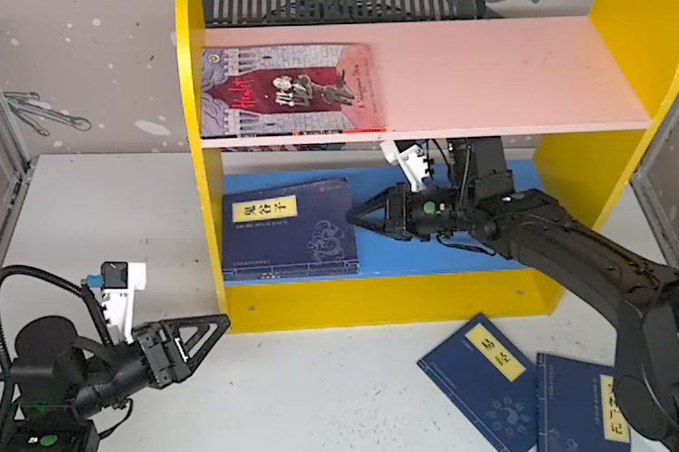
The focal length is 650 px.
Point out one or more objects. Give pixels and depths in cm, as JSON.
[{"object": "red illustrated book", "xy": [306, 87], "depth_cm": 72.4}, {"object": "yellow shelf with coloured boards", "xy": [578, 104], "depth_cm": 72.1}]
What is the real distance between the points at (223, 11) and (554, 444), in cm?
75.3
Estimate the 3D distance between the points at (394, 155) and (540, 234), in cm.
24.6
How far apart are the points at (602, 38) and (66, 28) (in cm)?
79.7
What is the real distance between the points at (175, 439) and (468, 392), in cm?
41.3
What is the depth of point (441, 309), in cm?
100.8
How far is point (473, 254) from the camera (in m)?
0.819
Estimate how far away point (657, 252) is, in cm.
108.6
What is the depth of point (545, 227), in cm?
66.9
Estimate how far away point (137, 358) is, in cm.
69.3
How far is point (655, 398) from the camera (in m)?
0.525
